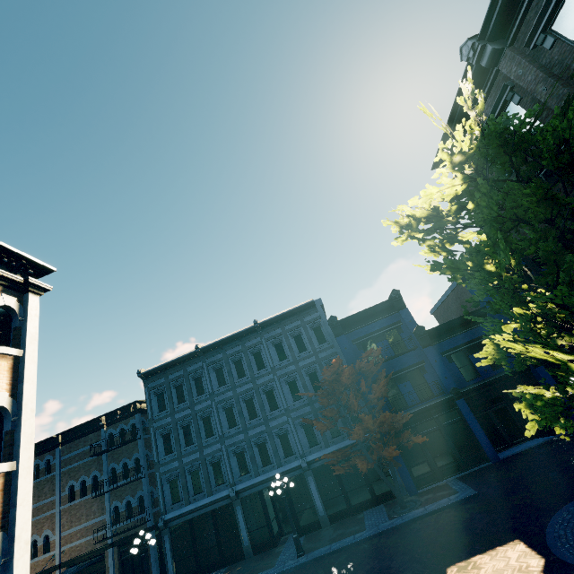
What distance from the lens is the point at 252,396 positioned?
68.5 feet

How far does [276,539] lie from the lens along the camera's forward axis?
17.7 m

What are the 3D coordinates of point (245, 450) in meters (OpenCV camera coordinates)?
(-2.85, 11.18, 19.61)

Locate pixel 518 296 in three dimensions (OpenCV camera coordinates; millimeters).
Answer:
(5314, 216, 6578)

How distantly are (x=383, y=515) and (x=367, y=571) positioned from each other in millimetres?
4898

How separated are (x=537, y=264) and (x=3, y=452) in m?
18.4

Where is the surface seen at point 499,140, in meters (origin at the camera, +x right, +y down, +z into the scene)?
(5.11, -3.53, 6.91)

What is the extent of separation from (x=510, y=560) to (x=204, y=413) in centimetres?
1789

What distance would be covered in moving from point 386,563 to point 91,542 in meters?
21.0

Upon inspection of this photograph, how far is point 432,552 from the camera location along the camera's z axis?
10.5m

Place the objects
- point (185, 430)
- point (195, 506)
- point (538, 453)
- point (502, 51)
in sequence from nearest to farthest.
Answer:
1. point (502, 51)
2. point (538, 453)
3. point (195, 506)
4. point (185, 430)

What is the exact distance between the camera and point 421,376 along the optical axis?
19047mm

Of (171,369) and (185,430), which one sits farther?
(171,369)

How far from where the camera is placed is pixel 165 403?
2200 centimetres

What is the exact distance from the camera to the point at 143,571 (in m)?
19.0

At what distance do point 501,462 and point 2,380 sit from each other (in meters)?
22.4

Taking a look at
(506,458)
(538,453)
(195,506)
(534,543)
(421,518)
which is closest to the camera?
(534,543)

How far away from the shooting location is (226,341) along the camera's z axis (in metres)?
22.5

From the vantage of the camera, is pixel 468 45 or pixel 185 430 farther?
pixel 185 430

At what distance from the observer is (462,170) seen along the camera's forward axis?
24.5 ft

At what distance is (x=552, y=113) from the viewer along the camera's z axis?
980 cm

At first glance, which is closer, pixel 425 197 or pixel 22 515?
pixel 22 515

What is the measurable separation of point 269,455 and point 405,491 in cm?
856
